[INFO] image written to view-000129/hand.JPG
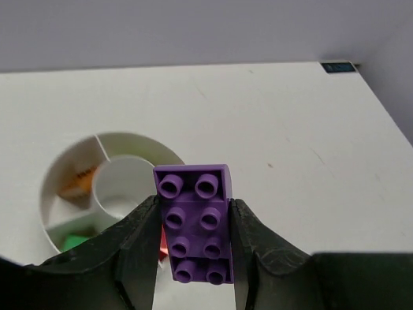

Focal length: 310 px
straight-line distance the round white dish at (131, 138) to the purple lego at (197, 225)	20.8 centimetres
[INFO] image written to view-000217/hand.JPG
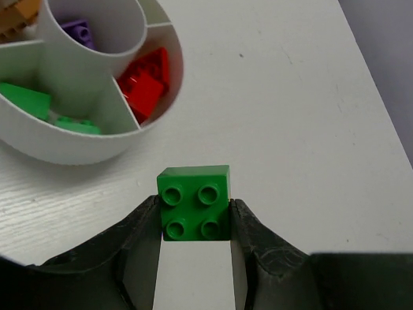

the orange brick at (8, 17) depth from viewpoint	20.9 centimetres
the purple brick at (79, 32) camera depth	22.8 centimetres
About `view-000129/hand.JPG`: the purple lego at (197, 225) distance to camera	14.2 centimetres
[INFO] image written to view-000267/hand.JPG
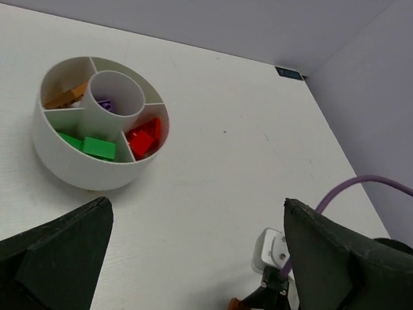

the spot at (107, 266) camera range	35.3 centimetres
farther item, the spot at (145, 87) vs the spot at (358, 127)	the spot at (358, 127)
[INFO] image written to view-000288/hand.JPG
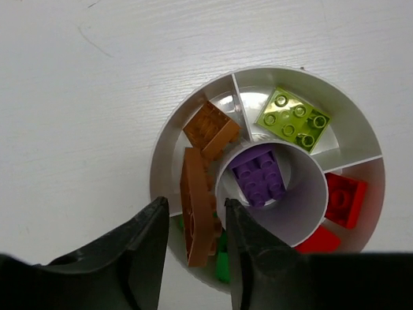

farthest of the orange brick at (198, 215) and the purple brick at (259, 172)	the purple brick
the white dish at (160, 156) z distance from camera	20.6 centimetres
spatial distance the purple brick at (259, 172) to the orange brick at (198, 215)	8.4 centimetres
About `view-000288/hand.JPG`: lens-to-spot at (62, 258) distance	7.6 centimetres
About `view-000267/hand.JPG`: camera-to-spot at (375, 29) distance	79.8 centimetres
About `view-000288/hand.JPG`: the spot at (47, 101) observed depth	29.2 centimetres
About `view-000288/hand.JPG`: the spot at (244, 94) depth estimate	25.7 centimetres
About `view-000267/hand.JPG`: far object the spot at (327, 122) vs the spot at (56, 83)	the spot at (327, 122)
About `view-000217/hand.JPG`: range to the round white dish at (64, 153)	21.4 centimetres
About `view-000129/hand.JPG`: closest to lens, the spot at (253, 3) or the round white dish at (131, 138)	the round white dish at (131, 138)
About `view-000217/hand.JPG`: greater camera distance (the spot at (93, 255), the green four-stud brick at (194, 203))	the green four-stud brick at (194, 203)
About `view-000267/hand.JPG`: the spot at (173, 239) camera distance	41.6 centimetres
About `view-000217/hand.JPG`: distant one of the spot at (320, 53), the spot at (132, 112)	the spot at (320, 53)
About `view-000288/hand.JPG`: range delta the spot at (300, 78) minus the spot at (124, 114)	-9.5 centimetres
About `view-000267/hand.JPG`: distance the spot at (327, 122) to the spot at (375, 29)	26.2 centimetres
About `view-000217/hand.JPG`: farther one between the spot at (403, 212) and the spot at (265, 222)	the spot at (403, 212)
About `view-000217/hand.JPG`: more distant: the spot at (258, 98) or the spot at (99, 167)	the spot at (258, 98)
